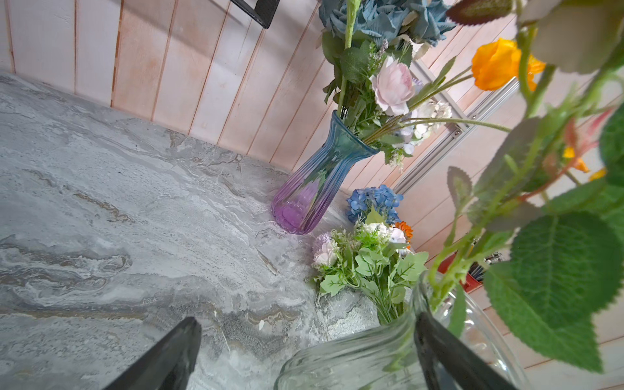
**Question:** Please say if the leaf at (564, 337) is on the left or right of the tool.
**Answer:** Right.

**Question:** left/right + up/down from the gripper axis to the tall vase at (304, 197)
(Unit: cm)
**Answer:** 0.5 centimetres to the left, 9.0 centimetres down.

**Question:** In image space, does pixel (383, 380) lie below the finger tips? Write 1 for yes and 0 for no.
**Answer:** 1.

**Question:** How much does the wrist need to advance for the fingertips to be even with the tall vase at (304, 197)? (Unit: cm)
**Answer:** Around 29.8 centimetres.

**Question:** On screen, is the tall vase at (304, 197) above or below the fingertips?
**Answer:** Above.

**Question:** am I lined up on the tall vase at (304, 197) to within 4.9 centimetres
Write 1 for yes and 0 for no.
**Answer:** 0

